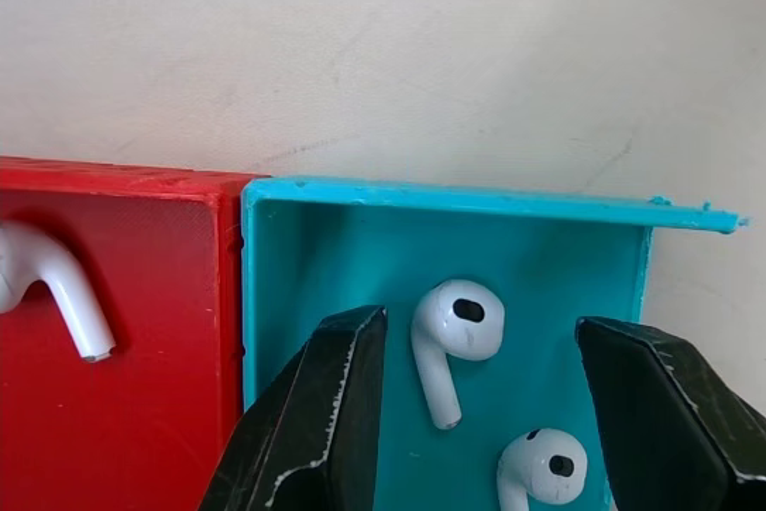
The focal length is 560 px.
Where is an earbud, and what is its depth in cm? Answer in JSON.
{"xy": [459, 318], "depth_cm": 10.0}
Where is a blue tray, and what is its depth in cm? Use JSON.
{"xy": [333, 246], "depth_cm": 10.6}
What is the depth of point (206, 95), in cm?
10.1
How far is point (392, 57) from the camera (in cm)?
10.2
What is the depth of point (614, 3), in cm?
10.2
